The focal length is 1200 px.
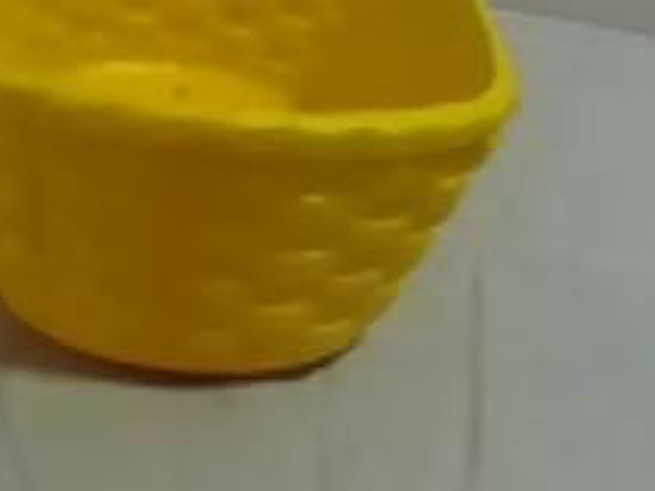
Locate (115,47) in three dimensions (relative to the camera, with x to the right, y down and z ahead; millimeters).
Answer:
(-96, -92, 541)

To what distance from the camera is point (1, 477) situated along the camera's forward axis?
35.3 cm

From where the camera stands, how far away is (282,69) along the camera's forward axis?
55.6 cm

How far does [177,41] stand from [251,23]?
3.5cm

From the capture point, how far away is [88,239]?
0.349 metres

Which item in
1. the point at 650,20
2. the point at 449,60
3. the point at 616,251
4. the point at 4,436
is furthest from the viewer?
the point at 650,20

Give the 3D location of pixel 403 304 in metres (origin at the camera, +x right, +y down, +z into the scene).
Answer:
(0.030, 0.023, 0.470)

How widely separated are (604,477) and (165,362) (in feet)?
0.524

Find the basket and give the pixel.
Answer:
(217, 106)

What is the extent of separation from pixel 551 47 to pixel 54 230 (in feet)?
1.379

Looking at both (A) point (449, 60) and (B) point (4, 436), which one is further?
(A) point (449, 60)

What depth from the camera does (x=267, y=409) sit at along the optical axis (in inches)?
15.98

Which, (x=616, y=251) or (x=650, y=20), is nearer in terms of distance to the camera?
(x=616, y=251)

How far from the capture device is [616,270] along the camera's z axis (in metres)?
0.523

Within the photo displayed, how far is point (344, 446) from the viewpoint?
398 millimetres

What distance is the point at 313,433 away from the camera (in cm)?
40.1

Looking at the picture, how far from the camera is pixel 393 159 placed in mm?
343

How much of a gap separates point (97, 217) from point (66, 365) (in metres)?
0.078
